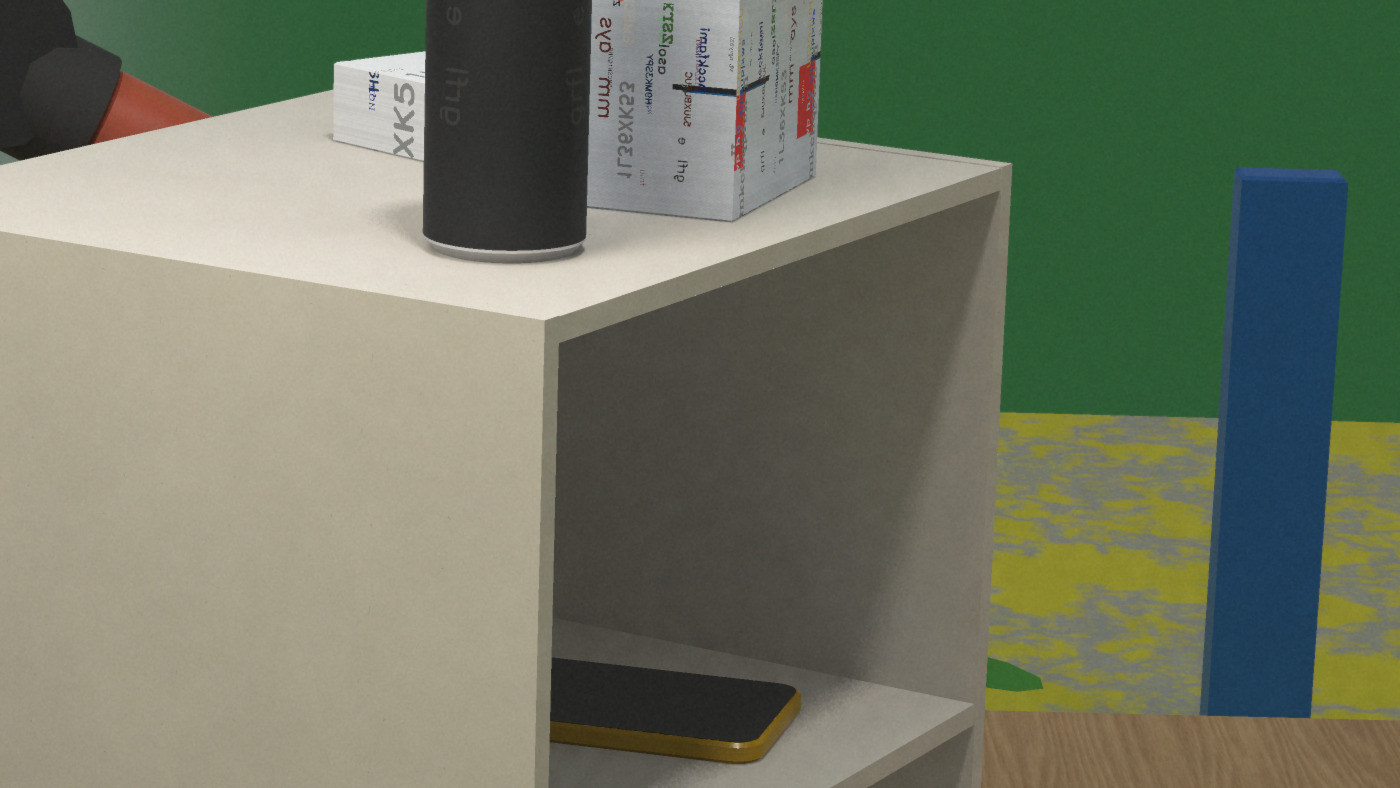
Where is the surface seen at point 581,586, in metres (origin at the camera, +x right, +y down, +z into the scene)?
(-0.047, 0.077, 1.622)

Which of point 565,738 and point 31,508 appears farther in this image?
point 565,738

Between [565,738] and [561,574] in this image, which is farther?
[561,574]

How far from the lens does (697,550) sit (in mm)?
1591

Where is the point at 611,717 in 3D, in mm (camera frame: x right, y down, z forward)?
(-32, 118, 1487)

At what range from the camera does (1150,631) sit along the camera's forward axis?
5.071 meters

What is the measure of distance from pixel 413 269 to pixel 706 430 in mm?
305

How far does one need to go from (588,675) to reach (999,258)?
8.67 inches

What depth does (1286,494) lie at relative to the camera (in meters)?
4.498

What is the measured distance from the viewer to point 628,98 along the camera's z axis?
1382 mm

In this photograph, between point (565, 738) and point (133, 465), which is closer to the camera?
point (133, 465)

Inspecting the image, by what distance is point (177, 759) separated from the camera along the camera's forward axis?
133.3cm

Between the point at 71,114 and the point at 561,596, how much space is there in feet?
1.054

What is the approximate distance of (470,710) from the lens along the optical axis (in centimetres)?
126.9

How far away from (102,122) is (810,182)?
433 millimetres

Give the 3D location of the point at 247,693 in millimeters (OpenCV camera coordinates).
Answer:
(-146, 96, 1313)

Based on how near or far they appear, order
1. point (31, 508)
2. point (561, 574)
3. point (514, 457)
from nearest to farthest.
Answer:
point (514, 457) → point (31, 508) → point (561, 574)

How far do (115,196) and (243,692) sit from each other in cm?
18.8

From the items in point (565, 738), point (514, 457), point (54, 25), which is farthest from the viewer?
point (54, 25)

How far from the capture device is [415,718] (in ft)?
4.201

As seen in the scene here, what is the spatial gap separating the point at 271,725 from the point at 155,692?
47 millimetres

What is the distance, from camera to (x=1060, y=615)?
5.125 meters

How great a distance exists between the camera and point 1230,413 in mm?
4474
